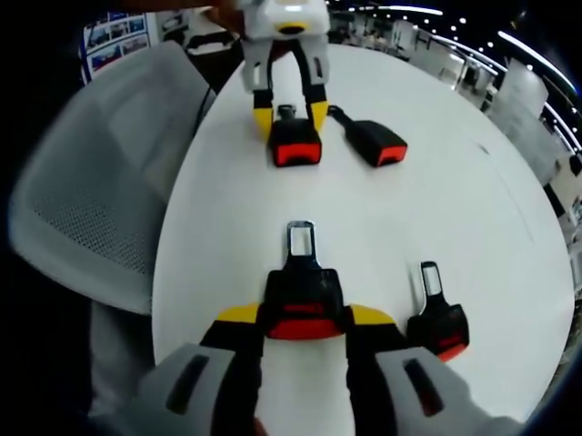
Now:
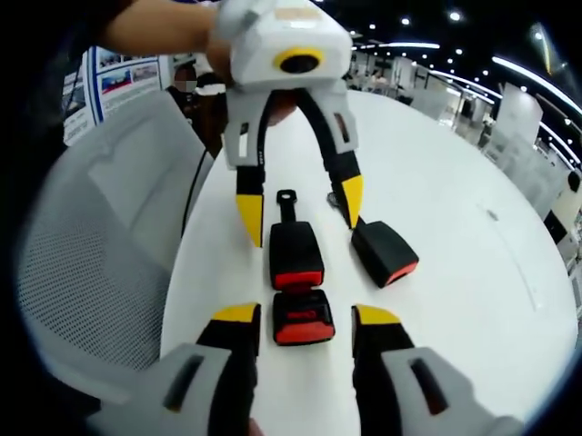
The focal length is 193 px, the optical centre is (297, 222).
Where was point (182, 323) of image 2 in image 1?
[188, 207]
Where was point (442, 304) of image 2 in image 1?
[437, 194]
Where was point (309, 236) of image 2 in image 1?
[306, 123]
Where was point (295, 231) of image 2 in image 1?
[294, 124]
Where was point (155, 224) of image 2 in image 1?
[166, 137]
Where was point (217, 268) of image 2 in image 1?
[225, 159]
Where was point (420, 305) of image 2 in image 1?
[415, 189]
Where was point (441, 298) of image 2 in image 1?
[436, 189]
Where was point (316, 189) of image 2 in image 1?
hidden
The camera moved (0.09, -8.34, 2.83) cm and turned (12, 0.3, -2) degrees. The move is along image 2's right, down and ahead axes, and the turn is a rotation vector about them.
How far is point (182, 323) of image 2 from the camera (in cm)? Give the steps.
In image 1: (188, 207)
Lens distortion: too large to triangulate
Depth by eye ≈ 14.6 cm
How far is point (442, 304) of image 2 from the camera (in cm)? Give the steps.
In image 1: (437, 194)
Lens distortion: too large to triangulate
Depth by eye ≈ 16.0 cm
